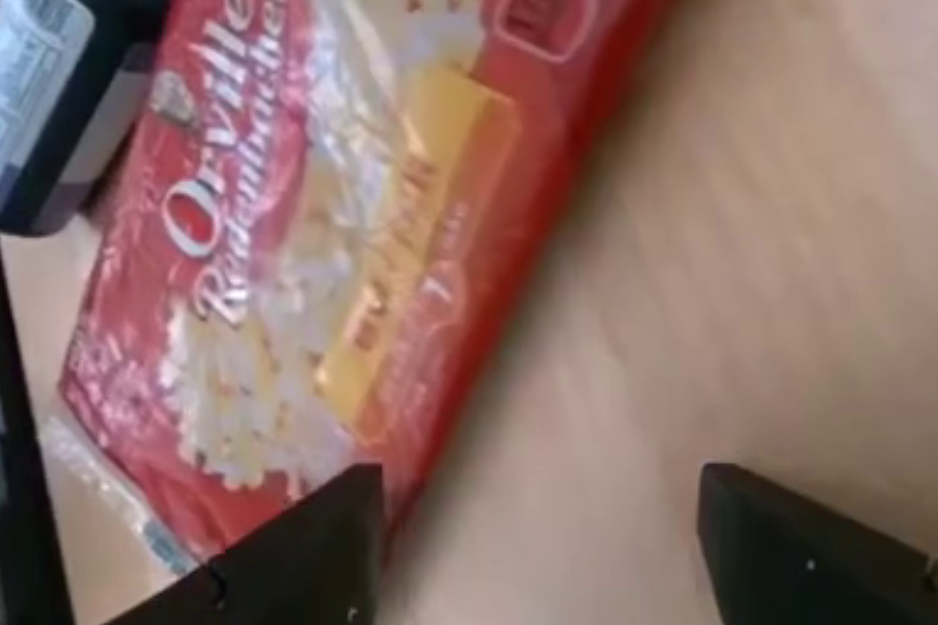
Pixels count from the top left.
Prompt: If a sideways scanning beam hits the small bottle at (52, 94) after the red snack packet at (395, 60), is it travelling toward the right or left?
Response: Left

Prompt: After mirroring the image left-to-right, on which side of the gripper, left or right, would the small bottle at (52, 94) sit?
Response: Right

